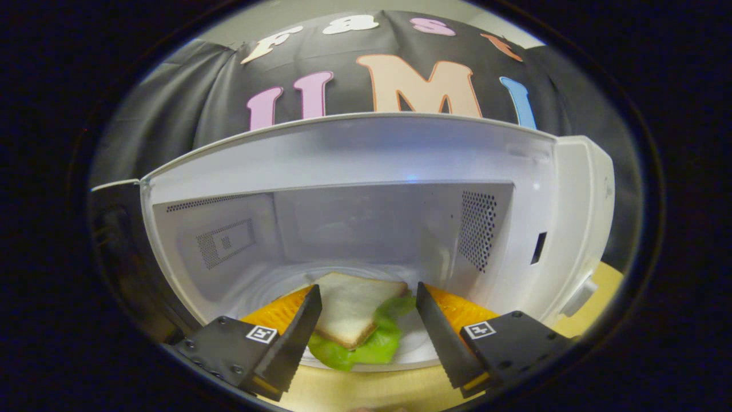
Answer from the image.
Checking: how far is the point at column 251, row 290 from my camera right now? About 20.9cm.
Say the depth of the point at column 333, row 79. About 38.6cm.
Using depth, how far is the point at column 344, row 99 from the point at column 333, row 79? About 9.9cm.
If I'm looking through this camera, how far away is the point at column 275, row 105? About 41.5cm.
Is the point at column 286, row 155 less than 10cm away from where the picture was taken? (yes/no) Yes.
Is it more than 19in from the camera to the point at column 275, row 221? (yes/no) No.
